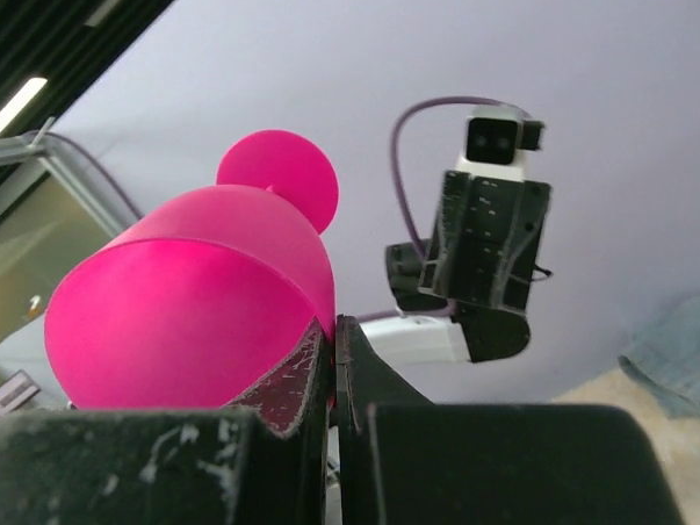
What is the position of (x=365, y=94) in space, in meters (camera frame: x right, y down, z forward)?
(0.024, -0.269, 0.728)

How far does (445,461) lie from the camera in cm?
3.2

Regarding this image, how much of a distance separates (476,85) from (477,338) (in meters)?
0.436

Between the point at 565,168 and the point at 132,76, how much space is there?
0.739m

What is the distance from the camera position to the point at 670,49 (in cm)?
65.5

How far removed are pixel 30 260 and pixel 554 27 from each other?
412.3 cm

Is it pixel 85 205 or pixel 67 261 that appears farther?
pixel 67 261

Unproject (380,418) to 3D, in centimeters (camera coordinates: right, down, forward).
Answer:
(0.2, 1.2, 3.5)

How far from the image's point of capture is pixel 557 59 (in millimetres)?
677

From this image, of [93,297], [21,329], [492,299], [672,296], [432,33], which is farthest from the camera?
[21,329]

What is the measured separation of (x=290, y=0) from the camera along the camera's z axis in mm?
690

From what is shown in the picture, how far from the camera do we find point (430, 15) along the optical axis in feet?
2.215

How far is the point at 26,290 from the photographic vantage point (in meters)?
3.648

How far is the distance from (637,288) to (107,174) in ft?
3.218

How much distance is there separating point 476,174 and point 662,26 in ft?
1.713

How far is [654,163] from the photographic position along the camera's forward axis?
28.12 inches

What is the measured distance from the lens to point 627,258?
2.544 ft

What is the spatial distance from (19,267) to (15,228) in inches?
12.52

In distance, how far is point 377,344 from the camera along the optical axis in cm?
49.8

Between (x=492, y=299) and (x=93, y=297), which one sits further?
(x=492, y=299)

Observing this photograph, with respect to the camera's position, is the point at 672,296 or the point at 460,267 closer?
the point at 460,267

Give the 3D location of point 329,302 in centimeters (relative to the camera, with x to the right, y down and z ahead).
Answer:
(-0.6, 1.2, 13.9)

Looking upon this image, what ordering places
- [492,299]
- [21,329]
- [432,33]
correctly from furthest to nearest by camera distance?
[21,329] → [432,33] → [492,299]
